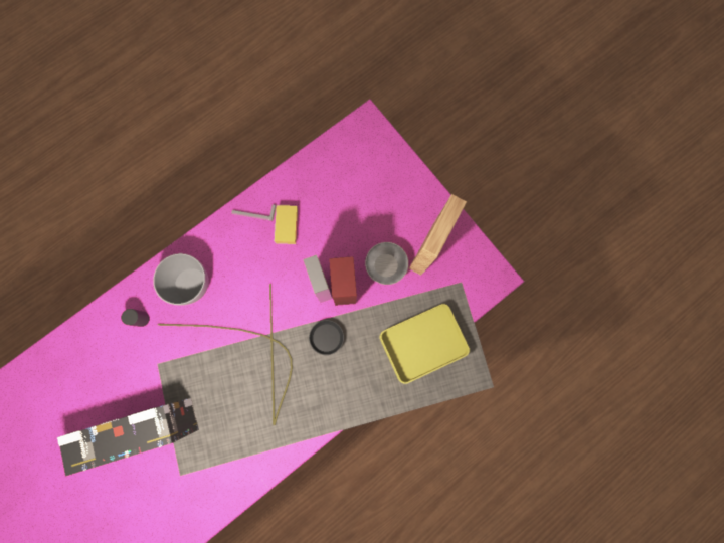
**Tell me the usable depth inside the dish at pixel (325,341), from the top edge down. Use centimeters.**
1.2 cm.

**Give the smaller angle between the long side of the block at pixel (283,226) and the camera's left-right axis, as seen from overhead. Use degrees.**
88 deg.

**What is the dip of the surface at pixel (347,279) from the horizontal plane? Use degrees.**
0 deg.

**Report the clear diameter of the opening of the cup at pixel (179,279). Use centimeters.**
9.2 cm.

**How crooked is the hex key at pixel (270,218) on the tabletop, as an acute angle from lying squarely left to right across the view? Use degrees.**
10 deg.

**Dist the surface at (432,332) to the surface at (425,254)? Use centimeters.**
21.3 cm.

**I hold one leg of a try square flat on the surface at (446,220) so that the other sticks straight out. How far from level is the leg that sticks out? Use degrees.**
90 deg.

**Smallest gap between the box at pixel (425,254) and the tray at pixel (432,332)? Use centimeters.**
7.1 cm.

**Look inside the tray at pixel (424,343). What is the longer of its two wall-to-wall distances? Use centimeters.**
14.4 cm.

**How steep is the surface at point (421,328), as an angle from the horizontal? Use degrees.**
0 deg.

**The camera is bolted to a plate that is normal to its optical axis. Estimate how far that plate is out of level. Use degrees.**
9 deg.

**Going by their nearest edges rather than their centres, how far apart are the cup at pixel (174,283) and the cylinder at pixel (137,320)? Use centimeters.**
5.3 cm.

